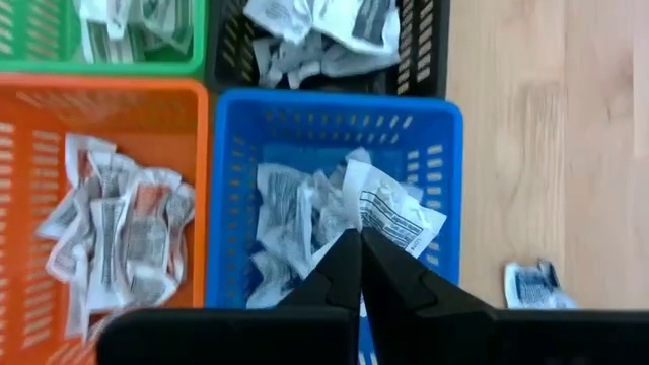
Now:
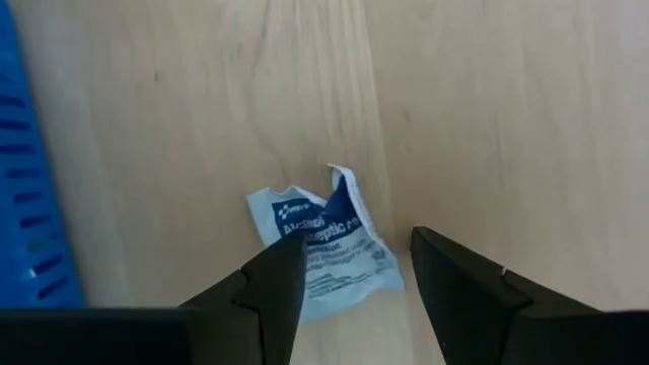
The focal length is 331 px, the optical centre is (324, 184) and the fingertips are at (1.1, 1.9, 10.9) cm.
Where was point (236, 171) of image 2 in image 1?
[492, 252]
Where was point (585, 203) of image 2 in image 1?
out of view
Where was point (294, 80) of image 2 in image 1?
[526, 214]
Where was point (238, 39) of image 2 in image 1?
[503, 190]
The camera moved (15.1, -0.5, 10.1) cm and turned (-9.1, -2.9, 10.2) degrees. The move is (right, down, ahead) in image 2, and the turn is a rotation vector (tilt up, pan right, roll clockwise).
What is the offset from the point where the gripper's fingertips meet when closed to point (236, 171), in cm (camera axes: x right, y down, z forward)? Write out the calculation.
Same point in image 1: (492, 252)
Lens distortion: small
With the camera's turn undone = (492, 252) rotated by (9.1, 2.9, -10.2) degrees = (516, 167)
Disparity in x = 516 - 236 = 280 px
Pixels from centre = 516 - 324 = 192 px
Depth = (focal length × move right - pixels from centre × move ahead) / disparity = (331 × 15.1 - 192 × 10.1) / 280 = (4998.1 - 1939.2) / 280 = 3058.9 / 280 = 10.9 cm
Right of the camera = (x - centre x) × depth / focal length = (236 - 324) × 10.9 / 331 = -2.9 cm
Down from the camera = (y - centre y) × depth / focal length = (171 - 184) × 10.9 / 331 = -0.4 cm
Offset = (right, down, depth) - fingertips = (-2.9, -0.4, 10.9) - (1.1, 1.9, 10.9) = (-4.0, -2.3, 0.0) cm
If I closed now, would that point be between the fingertips? no
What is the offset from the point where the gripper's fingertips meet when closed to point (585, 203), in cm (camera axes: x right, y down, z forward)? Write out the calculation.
Same point in image 1: out of view, so can't triangulate
Estimated depth ≈ 10.7 cm
Right of the camera ≈ 8.6 cm
Down from the camera ≈ 0.6 cm
Offset = (right, down, depth) - fingertips = (8.6, 0.6, 10.7) - (1.1, 1.9, 10.9) = (7.5, -1.3, -0.2) cm
If I closed now, would that point be between the fingertips? no
